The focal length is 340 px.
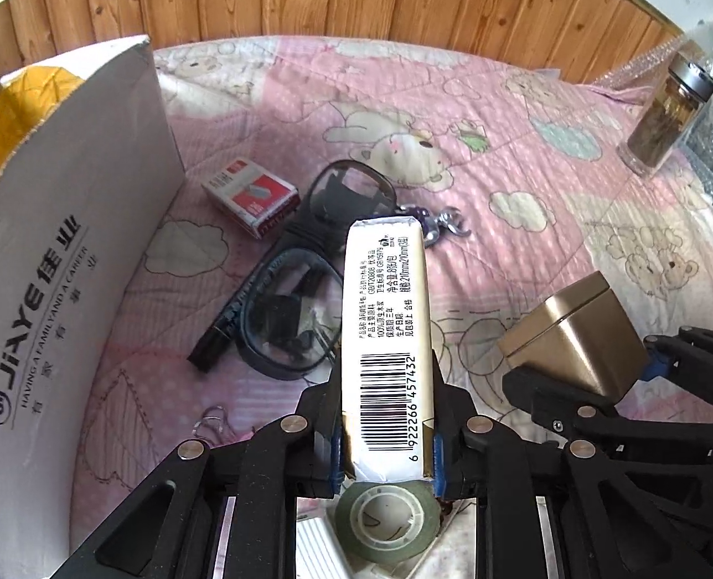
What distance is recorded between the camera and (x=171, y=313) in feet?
0.599

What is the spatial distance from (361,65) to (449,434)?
1.306ft

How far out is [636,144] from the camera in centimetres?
31.2

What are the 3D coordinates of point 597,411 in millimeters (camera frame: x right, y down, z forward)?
(80, 43, 89)

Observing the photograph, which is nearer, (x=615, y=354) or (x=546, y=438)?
(x=615, y=354)

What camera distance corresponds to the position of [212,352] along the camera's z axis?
168mm

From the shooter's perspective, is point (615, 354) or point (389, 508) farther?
point (389, 508)

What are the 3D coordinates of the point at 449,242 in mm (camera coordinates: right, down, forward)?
(63, -32, 225)

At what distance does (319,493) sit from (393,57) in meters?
0.455

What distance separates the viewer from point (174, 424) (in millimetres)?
153

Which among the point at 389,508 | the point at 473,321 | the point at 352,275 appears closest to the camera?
the point at 352,275

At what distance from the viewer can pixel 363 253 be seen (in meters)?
0.100

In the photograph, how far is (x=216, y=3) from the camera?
12.14 inches

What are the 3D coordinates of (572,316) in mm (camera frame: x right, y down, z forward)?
(82, 11, 112)

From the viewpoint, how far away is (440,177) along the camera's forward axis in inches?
10.02

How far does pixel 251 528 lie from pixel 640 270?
341mm

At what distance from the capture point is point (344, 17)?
35.9 centimetres

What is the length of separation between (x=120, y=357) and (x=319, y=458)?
15.9cm

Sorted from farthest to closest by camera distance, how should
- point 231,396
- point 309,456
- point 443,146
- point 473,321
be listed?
point 443,146
point 473,321
point 231,396
point 309,456

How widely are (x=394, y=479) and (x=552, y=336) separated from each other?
3.24 inches

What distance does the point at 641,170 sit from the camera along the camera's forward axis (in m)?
0.318

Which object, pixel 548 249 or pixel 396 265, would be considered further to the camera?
pixel 548 249

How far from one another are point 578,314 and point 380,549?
0.135m
